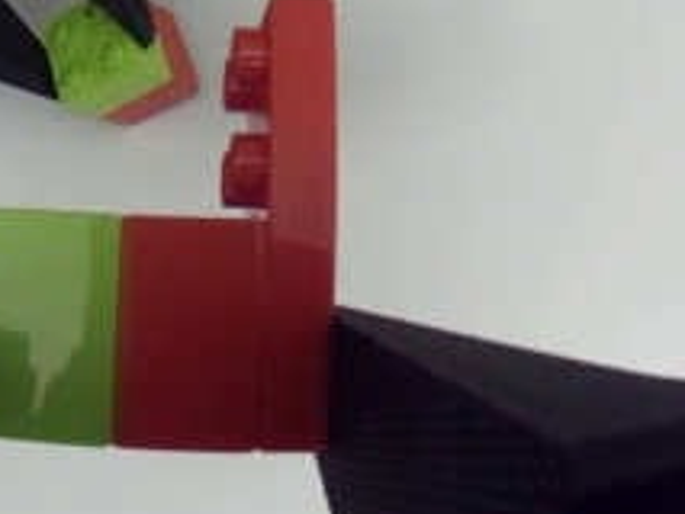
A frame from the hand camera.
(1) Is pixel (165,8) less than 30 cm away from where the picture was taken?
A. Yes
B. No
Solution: A.
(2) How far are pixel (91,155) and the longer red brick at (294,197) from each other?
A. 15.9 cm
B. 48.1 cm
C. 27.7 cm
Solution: A.
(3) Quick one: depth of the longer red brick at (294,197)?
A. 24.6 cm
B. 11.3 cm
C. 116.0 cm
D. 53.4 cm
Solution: B.
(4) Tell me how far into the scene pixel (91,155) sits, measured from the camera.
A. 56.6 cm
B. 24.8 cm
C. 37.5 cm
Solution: B.
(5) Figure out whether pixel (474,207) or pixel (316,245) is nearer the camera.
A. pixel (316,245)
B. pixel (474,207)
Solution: A.
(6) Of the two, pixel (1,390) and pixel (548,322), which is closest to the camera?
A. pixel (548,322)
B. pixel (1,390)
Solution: B.
